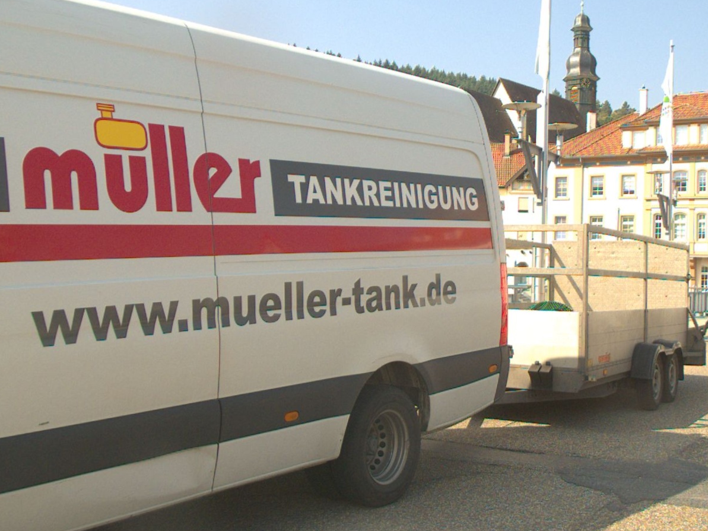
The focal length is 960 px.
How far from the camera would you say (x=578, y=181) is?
72.7 meters

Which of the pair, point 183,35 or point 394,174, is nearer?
point 183,35

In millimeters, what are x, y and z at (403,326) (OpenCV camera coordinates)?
(301, 352, 5782)

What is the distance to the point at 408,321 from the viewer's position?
19.1 feet

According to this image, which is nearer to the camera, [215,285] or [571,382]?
[215,285]

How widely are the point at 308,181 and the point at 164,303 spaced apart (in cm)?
121

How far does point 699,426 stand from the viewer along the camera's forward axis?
870 cm

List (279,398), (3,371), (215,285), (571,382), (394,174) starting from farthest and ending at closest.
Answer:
1. (571,382)
2. (394,174)
3. (279,398)
4. (215,285)
5. (3,371)

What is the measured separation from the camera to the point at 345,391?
534 centimetres

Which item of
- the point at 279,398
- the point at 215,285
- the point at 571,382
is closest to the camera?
the point at 215,285

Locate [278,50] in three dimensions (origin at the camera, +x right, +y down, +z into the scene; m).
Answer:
(-0.41, -1.12, 5.23)

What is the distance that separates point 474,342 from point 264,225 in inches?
82.2

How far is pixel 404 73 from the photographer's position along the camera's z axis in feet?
20.3

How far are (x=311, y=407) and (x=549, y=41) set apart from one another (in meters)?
16.6

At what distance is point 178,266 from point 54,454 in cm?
100

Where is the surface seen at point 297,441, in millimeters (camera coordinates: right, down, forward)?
(-296, 886, 5102)

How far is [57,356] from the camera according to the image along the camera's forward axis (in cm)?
398

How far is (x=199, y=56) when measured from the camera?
476cm

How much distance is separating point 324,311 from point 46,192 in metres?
1.73

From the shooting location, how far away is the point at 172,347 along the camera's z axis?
4.40 m

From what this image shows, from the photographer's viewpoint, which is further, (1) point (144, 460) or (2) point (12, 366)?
(1) point (144, 460)

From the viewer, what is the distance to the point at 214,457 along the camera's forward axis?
469 centimetres

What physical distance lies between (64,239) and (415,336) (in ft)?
8.20
